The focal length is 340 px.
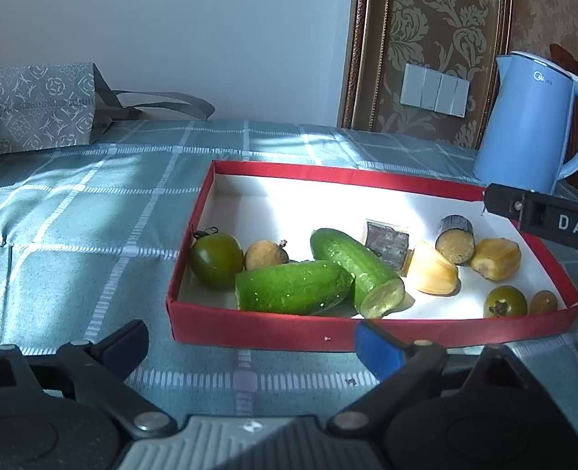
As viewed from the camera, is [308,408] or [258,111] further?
[258,111]

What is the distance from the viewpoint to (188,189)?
12.93 inches

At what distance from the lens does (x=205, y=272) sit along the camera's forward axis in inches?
7.93

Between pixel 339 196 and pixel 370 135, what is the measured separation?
1.044 feet

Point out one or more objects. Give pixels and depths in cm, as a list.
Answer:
- green tomato [216,259]: 20.2 cm
- grey patterned bag [25,105]: 34.6 cm
- red tray [263,329]: 16.7 cm
- brown longan [265,255]: 21.0 cm
- teal checked cloth [58,243]: 22.8 cm
- dark-skinned cut chunk [454,240]: 26.4 cm

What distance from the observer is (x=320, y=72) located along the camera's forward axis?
63.8cm

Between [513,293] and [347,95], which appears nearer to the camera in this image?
[513,293]

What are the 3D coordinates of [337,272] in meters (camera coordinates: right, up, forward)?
(0.028, -0.021, 0.190)

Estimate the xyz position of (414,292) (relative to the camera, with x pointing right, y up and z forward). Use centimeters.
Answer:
(9.4, -4.2, 23.8)

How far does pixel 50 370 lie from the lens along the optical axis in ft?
0.234

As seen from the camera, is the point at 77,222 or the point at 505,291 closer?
the point at 505,291

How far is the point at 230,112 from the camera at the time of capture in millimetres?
670

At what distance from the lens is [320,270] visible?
187 mm

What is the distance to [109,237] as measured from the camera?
0.803 feet

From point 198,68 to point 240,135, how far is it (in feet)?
0.828

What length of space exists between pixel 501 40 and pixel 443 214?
60.3 centimetres

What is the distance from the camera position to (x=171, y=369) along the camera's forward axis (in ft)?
0.531
